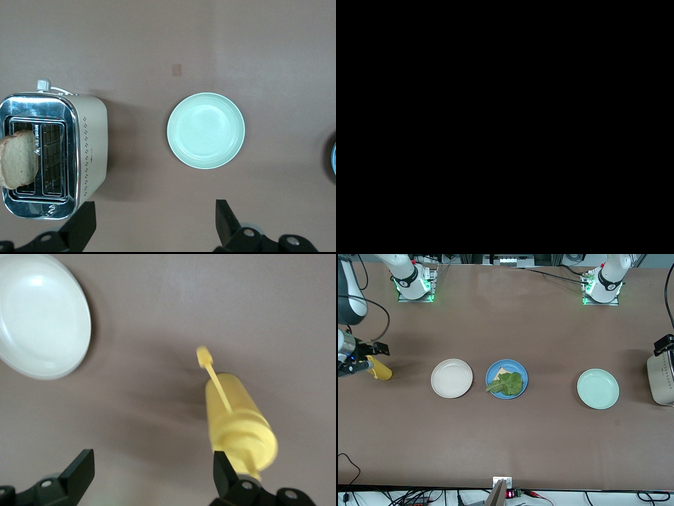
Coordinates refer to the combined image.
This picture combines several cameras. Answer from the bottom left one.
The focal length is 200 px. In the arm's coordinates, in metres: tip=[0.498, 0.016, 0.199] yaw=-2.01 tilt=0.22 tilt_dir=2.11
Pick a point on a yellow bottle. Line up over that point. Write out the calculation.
Yellow bottle: pixel (239, 426)
Going straight down, the gripper lands at: (176, 381)
Offset right in the image ≈ 0.071 m
Offset up in the image ≈ 0.011 m, ignoring height (the point only appears below the landing spot because of the viewpoint)
Image right, in the arm's axes = (cos(yaw), sin(yaw)) = (cos(-2.01), sin(-2.01)) = (-0.425, -0.905)
Image up, in the arm's axes = (-sin(yaw), cos(yaw)) = (0.905, -0.425)
Move = offset right × image right + offset up × image up = 0.071 × (-0.425, -0.905) + 0.011 × (0.905, -0.425) = (-0.020, -0.069) m
New position = tip + move = (0.498, 0.016) + (-0.020, -0.069) = (0.478, -0.053) m
Distance to move = √((-0.020)² + (-0.069)²) = 0.072 m
Lined up before moving (within 0.02 m)? 0.072 ≥ 0.02, so no
